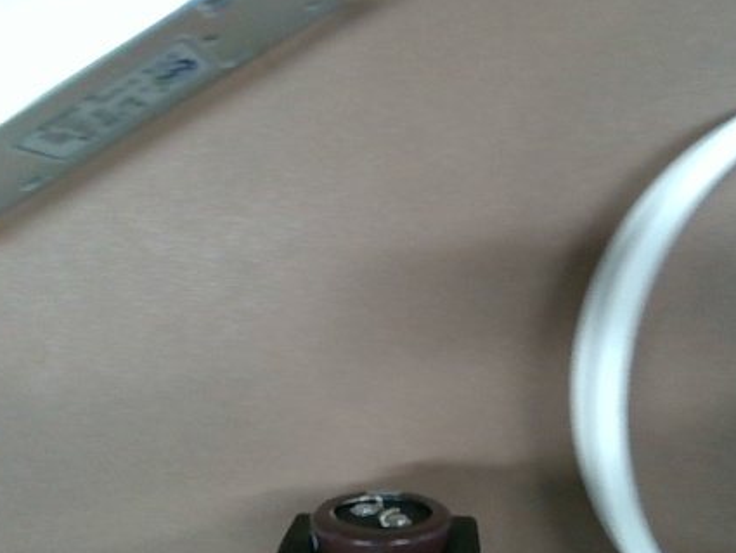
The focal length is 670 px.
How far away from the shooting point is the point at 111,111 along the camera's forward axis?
0.173 meters

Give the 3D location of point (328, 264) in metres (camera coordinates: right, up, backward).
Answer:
(-0.010, 0.003, -0.184)

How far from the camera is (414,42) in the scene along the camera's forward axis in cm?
18.1

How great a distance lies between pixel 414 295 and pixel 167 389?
0.073 metres

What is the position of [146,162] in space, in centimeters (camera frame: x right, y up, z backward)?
(-5.9, 3.1, -18.9)

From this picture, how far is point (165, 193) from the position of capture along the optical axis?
0.619ft

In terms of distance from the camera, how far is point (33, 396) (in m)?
0.193

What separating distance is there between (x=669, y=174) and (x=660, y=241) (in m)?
0.024

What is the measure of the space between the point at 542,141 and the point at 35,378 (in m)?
0.154

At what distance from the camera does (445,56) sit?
18.0cm

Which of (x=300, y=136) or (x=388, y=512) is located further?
(x=300, y=136)

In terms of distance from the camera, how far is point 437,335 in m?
0.181

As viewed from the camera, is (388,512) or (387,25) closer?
(388,512)

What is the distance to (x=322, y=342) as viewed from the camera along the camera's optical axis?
0.184 m

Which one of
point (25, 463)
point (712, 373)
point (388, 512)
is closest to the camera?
point (388, 512)

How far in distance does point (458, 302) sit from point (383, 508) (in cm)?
6.0

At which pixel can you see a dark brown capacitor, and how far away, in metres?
[380, 529], 0.132 metres

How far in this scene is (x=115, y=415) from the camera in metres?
0.191
